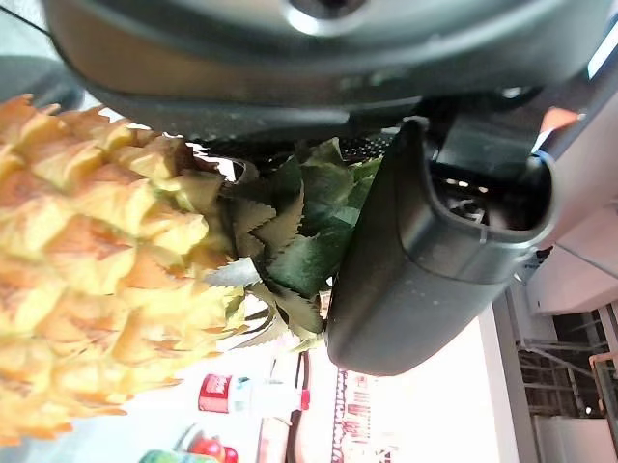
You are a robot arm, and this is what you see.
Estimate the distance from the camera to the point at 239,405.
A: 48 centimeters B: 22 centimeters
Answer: A
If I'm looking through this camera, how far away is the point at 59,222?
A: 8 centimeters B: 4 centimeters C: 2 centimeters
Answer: A
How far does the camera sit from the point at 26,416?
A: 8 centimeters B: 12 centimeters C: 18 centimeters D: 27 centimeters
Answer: A
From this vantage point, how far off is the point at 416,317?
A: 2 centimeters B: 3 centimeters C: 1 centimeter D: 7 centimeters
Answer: D
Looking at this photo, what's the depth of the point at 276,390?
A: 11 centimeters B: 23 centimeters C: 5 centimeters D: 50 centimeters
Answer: D
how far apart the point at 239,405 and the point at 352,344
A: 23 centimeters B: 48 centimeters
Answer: B
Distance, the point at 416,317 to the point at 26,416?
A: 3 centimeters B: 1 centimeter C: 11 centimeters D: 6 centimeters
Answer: C
